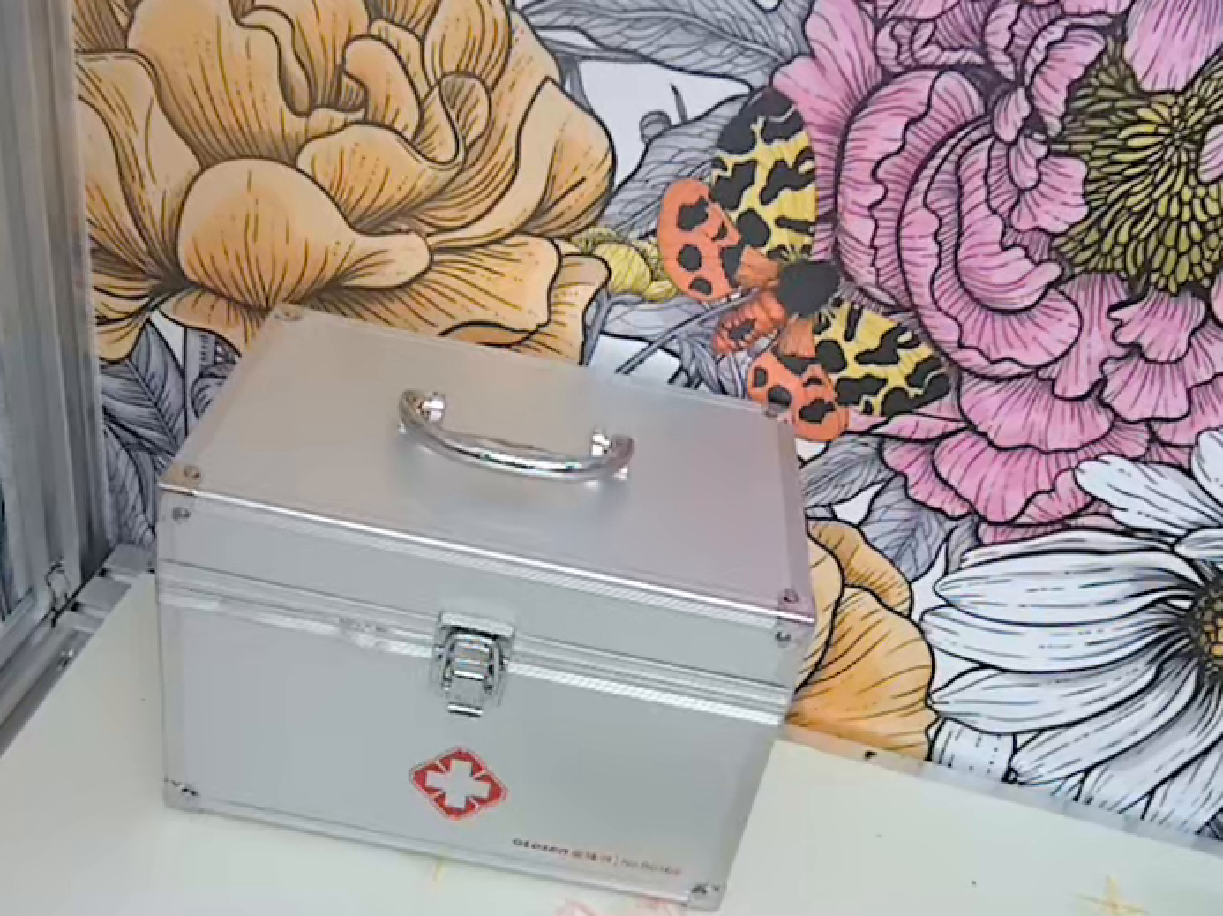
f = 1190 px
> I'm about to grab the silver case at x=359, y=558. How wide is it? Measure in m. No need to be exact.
0.25 m.
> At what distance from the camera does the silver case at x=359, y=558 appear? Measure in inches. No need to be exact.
18 in.
